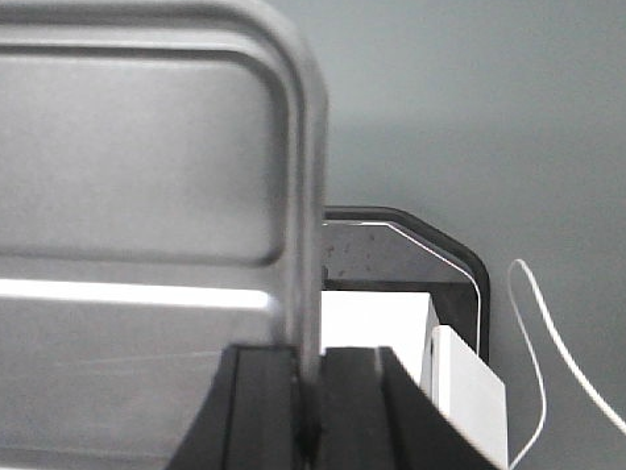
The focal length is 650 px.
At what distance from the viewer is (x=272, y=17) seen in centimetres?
12.2

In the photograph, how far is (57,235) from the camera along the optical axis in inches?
5.75

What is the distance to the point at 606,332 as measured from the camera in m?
0.941

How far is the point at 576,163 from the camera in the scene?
891 mm

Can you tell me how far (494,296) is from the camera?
1270 mm

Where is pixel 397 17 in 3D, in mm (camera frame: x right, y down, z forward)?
(118, -306, 918)

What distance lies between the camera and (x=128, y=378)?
155mm

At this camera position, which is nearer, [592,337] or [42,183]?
[42,183]

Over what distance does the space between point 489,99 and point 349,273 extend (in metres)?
0.371

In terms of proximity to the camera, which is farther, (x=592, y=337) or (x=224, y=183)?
(x=592, y=337)

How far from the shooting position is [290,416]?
10.0cm

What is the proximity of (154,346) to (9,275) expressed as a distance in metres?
0.038

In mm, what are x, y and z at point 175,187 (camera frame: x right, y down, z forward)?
(-29, -10, 138)

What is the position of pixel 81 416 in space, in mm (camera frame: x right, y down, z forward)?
(-56, 44, 159)

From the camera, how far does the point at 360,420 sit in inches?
3.92

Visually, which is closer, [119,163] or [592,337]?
[119,163]

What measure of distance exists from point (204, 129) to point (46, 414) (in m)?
0.082

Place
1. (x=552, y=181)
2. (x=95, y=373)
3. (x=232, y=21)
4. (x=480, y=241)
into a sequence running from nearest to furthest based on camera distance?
(x=232, y=21) < (x=95, y=373) < (x=552, y=181) < (x=480, y=241)

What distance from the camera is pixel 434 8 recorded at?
911 mm

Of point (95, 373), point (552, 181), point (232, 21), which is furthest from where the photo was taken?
point (552, 181)

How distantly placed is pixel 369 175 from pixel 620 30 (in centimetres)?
38.8

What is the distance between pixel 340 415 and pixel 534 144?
861 millimetres

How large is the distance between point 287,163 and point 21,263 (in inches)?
2.66
